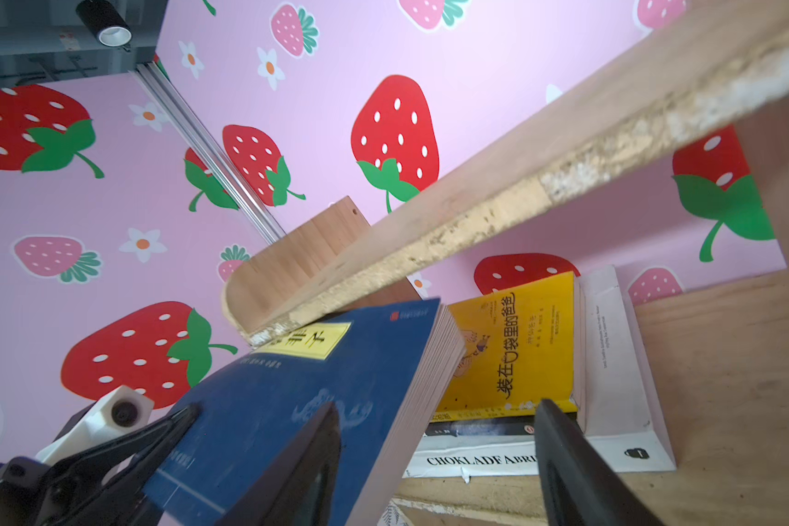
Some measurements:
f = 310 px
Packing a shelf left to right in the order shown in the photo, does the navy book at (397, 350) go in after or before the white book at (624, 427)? Before
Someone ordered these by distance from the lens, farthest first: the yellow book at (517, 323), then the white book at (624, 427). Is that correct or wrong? Correct
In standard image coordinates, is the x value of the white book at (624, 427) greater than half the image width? Yes
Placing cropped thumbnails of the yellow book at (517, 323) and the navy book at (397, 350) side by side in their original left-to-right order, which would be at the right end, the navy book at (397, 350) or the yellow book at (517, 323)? The yellow book
